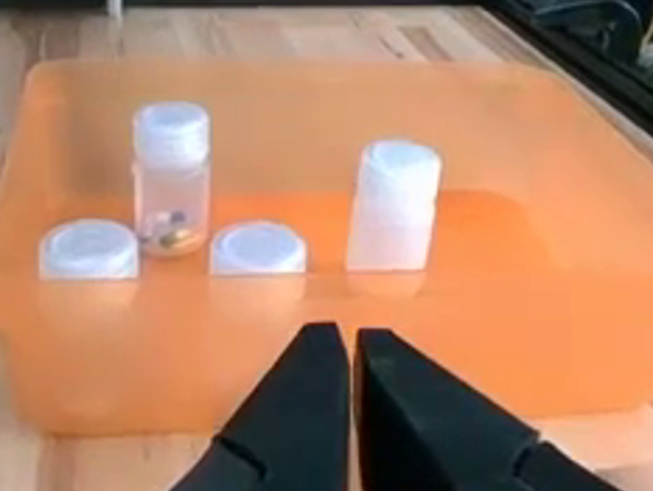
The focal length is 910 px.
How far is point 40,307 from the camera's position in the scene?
0.893 feet

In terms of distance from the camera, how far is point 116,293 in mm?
274

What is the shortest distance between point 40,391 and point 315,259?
0.154 m

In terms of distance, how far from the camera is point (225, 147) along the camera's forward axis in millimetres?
442

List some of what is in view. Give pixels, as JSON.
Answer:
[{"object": "basket", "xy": [340, 304]}]

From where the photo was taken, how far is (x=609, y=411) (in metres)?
0.344

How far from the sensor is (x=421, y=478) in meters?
0.075

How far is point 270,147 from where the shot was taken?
0.447 meters

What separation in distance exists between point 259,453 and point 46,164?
1.186 feet

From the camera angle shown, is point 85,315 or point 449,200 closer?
point 85,315

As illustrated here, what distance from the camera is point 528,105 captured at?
1.500ft

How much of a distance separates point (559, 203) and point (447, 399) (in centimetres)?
36.7

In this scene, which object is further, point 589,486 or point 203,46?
point 203,46

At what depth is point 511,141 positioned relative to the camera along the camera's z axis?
1.542 feet

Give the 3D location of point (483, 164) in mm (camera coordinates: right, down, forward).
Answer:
(80, -42, 475)

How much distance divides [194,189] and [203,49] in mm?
294

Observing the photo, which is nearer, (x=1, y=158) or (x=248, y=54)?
(x=1, y=158)

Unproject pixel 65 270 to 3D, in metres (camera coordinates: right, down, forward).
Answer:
(-0.083, 0.008, 0.285)
